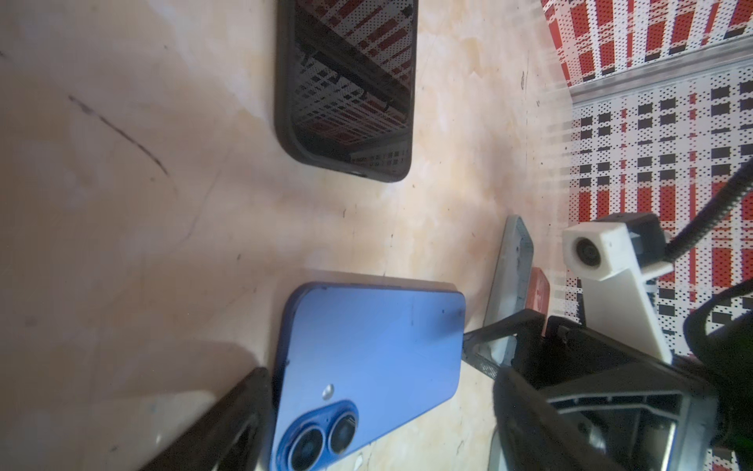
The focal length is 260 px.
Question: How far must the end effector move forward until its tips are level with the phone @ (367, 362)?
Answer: 1.0 inches

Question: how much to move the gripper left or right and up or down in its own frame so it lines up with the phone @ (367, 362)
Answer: 0.2 inches left, 0.8 inches down

